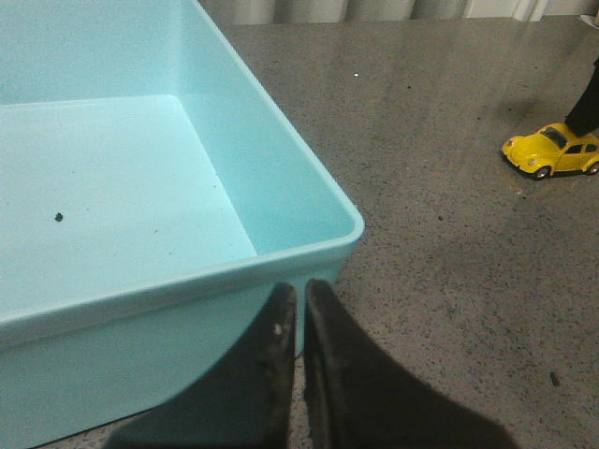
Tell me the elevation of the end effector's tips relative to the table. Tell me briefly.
The drop is 0.129 m.

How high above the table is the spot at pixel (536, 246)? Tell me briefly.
It's 0.000 m up.

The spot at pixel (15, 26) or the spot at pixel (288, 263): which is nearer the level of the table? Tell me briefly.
It's the spot at pixel (15, 26).

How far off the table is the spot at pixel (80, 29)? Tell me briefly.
It's 0.065 m up.

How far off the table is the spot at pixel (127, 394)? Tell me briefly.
Its height is 0.030 m.

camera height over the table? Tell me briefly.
The camera is at 0.229 m.

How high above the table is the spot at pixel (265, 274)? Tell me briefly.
It's 0.093 m up.

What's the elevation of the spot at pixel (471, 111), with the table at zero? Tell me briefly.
Its height is 0.000 m.

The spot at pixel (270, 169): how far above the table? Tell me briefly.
It's 0.074 m up.

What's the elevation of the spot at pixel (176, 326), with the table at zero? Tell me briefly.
It's 0.073 m up.

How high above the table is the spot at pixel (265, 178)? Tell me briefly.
Its height is 0.065 m.

